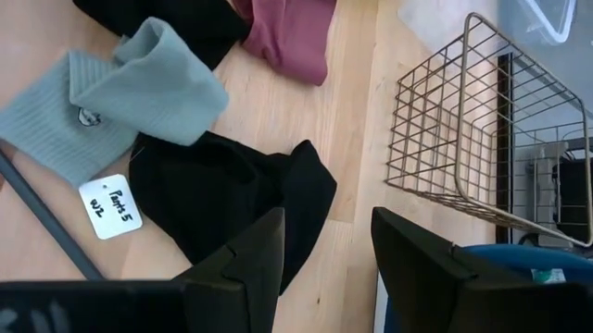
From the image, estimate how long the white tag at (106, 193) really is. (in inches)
1.9
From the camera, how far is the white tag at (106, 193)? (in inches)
9.8
